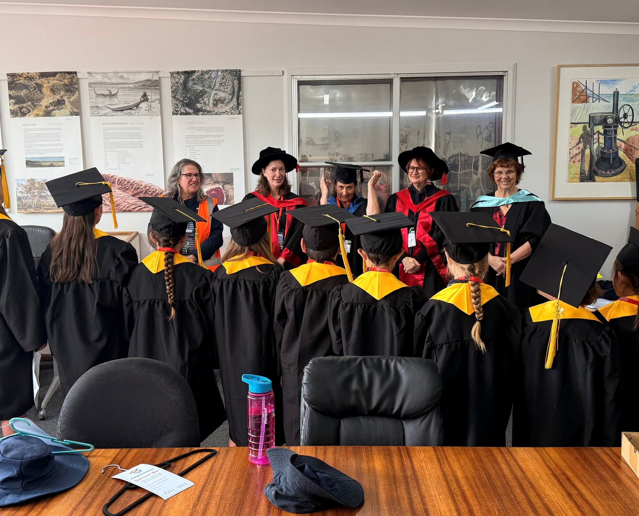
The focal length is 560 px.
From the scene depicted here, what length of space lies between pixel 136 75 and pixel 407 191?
2.65 metres

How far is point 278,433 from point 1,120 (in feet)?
13.3

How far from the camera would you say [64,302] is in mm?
2514

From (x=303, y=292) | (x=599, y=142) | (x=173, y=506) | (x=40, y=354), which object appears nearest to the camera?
(x=173, y=506)

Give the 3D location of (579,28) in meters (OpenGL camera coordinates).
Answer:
(2.26, 1.99, -4.74)

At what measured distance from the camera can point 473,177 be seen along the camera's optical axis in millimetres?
4962

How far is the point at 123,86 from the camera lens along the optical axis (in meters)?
4.92

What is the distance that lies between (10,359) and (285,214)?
1919 millimetres

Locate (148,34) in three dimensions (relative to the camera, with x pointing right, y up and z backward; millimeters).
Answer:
(-1464, 1925, -4856)

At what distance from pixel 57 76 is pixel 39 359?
258 centimetres

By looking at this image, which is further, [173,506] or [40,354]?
[40,354]

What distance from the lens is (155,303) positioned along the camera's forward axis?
8.16 ft

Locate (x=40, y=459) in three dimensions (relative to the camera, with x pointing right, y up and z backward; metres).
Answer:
(-0.65, -0.47, -1.35)

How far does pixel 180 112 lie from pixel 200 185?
2.61 feet

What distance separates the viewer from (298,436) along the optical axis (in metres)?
2.46

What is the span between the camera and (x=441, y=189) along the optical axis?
163 inches

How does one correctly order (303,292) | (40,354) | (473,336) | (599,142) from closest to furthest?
1. (473,336)
2. (303,292)
3. (40,354)
4. (599,142)

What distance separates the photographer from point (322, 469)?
1.28 m

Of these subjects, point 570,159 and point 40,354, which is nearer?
point 40,354

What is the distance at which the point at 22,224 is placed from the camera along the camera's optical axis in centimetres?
511

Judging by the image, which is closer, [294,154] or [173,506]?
[173,506]

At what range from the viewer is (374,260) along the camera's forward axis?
7.33 ft

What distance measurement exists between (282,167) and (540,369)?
2.45 meters
